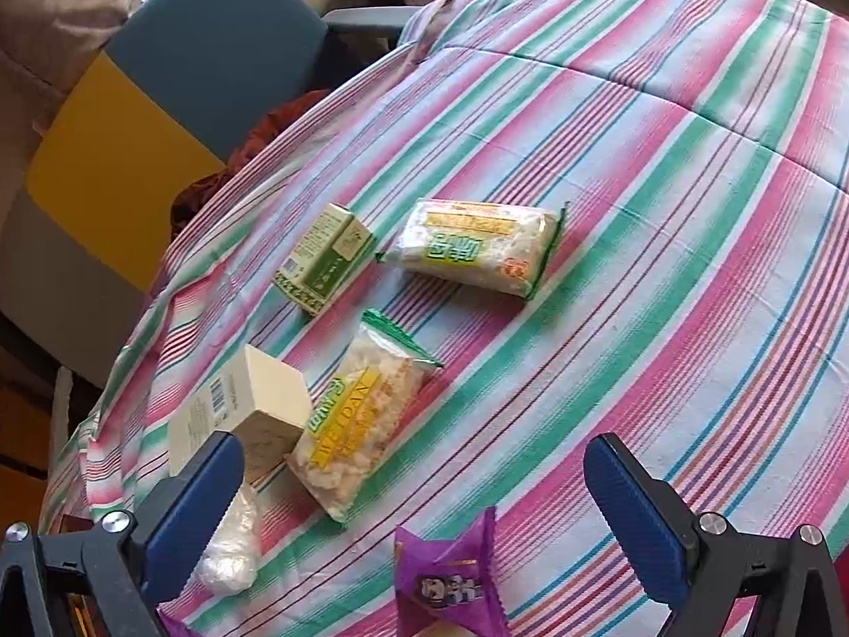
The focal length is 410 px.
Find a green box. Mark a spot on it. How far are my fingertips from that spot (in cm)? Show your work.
Where the fingertips would meet: pixel (416, 426), depth ≈ 12.9 cm
Green box: pixel (326, 255), depth ≈ 26.0 cm
Forward = object depth - fingertip depth = 26.0 - 12.9 = 13.1 cm
Right of the fingertips ≈ -5.7 cm
Down from the fingertips ≈ -7.4 cm
Distance = √(forward² + right² + down²) = √(13.1² + (-5.7)² + (-7.4)²) = 16.1 cm
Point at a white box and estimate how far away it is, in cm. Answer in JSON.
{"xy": [246, 414], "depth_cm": 19.7}
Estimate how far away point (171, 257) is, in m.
0.386
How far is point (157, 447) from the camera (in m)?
0.306
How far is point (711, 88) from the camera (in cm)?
18.3
